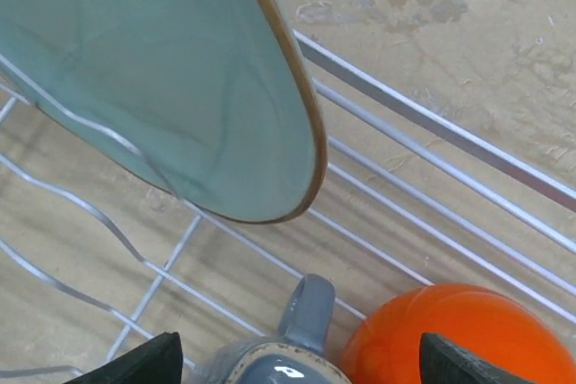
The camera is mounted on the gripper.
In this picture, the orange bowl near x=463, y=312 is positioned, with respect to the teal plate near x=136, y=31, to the right.
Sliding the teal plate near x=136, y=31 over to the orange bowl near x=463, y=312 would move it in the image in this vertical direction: down.
